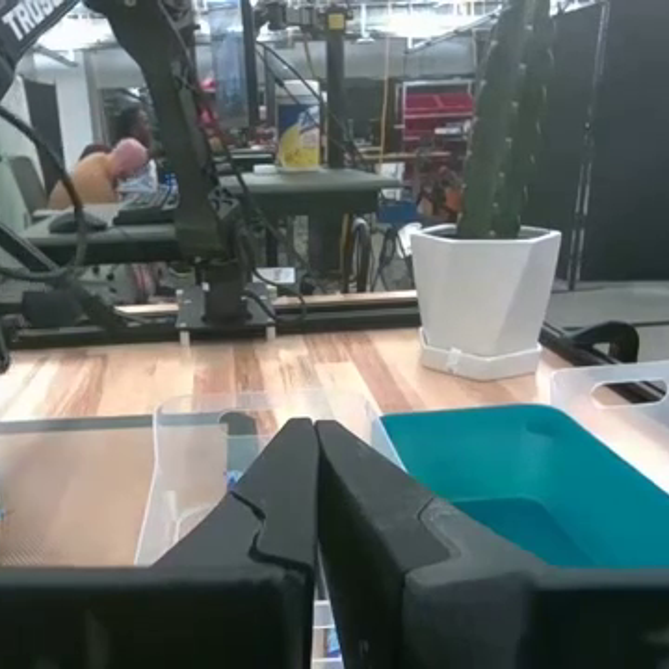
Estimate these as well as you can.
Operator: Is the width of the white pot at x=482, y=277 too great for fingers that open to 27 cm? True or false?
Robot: false
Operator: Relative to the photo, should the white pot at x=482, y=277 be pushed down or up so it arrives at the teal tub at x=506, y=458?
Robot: down
